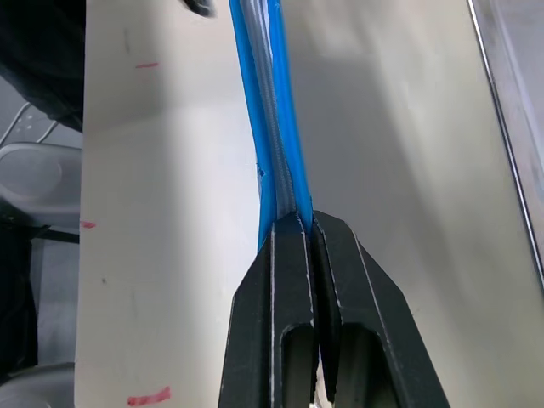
**Question:** Assess if point (201,388) is at a larger distance from the camera than point (31,199).
**Answer:** No

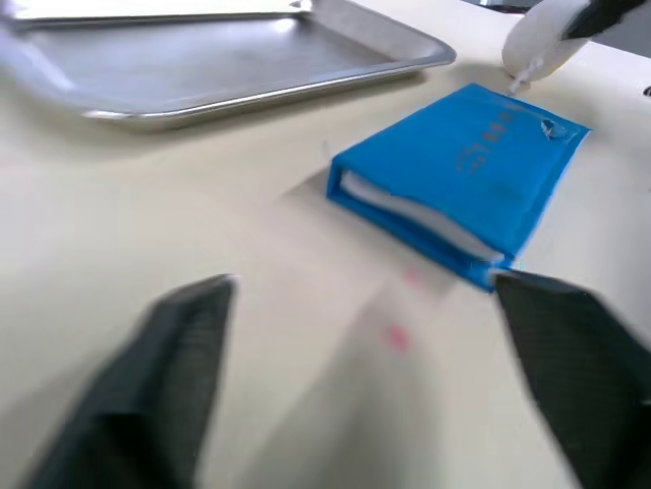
**Question:** Assess if point (390,187) is at a larger distance from the camera than point (398,338).
**Answer:** Yes

